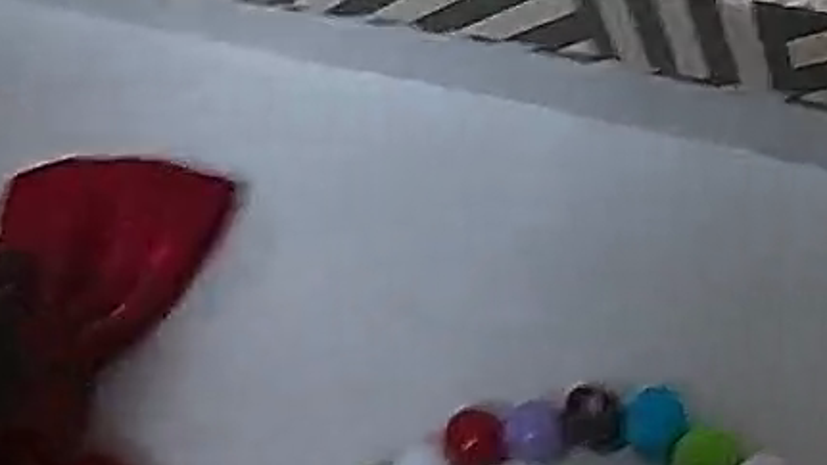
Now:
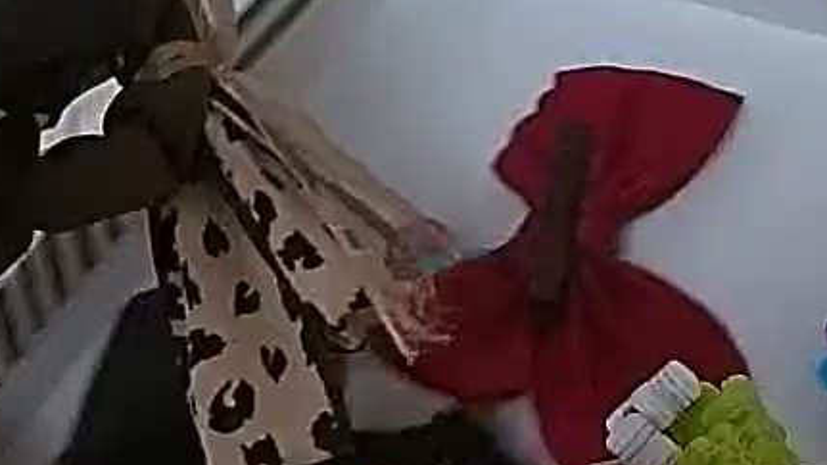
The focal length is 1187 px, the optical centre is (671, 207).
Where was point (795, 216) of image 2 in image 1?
[290, 353]
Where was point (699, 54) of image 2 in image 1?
[204, 119]
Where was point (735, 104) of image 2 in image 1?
[228, 193]
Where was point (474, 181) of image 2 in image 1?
out of view
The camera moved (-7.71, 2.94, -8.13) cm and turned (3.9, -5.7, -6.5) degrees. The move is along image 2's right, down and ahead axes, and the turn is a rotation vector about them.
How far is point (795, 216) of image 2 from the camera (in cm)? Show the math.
Same point in image 1: (290, 353)
Lens distortion: too large to triangulate
Depth ≈ 27.7 cm
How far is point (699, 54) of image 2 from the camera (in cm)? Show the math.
Same point in image 1: (204, 119)
Lens distortion: too large to triangulate
Depth ≈ 32.1 cm
